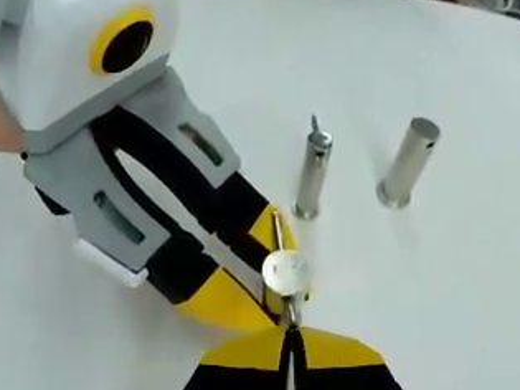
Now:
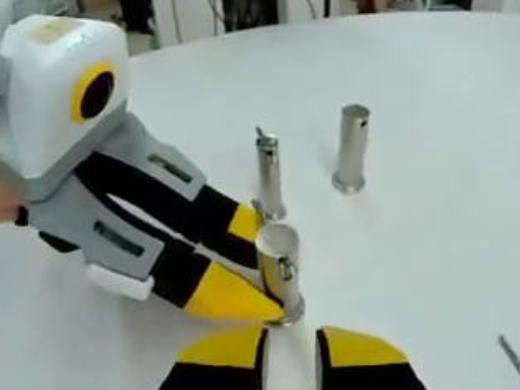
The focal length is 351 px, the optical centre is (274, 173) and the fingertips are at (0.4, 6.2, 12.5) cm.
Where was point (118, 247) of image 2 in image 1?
[116, 227]
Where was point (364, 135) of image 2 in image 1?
[426, 156]
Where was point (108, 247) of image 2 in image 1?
[105, 224]
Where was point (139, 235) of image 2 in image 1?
[144, 218]
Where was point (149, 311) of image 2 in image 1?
[144, 297]
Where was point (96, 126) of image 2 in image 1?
[122, 80]
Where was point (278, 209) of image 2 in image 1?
[311, 208]
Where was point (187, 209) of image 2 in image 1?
[209, 196]
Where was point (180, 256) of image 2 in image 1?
[186, 252]
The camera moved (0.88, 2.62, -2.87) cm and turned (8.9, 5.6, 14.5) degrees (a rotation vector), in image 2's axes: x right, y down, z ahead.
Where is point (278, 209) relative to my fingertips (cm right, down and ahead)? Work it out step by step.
In image 1: (311, 208)
Lens distortion: small
Corrected for the turn = (311, 208) rotated by (-8.9, -5.6, -14.5) degrees = (292, 257)
Disparity in y = 257 - 209 = 48 px
Pixels from centre = 257 - 173 = 84 px
Depth = (focal length × move down - pixels from centre × move ahead) / disparity = (351 × 2.62 - 84 × (-2.87)) / 48 = (919.62 - (-241.08)) / 48 = 1160.7 / 48 = 24.2 cm
Right of the camera = (x - centre x) × depth / focal length = (278 - 274) × 24.2 / 351 = 0.3 cm
Down from the camera = (y - centre y) × depth / focal length = (209 - 173) × 24.2 / 351 = 2.5 cm
Offset = (right, down, depth) - fingertips = (0.3, 2.5, 24.2) - (0.4, 6.2, 12.5) = (-0.1, -3.7, 11.7) cm
Between the fingers? no
